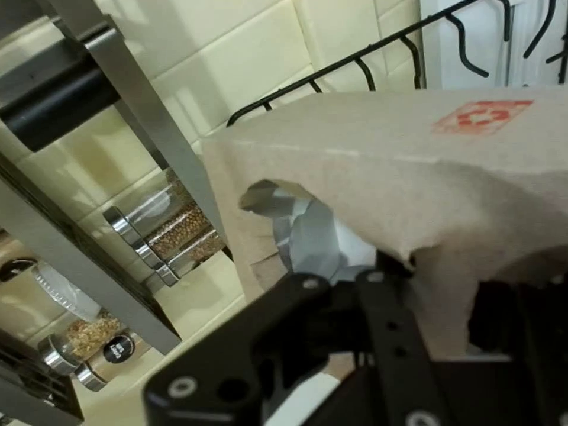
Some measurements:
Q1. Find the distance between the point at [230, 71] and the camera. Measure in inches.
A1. 19.6 inches

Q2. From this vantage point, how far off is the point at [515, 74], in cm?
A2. 62.3 centimeters

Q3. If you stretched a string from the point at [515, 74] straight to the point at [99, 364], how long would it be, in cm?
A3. 67.3 centimeters

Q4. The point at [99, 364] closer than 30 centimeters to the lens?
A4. no

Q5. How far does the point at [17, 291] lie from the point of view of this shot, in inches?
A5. 18.8 inches

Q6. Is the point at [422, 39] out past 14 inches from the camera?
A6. yes

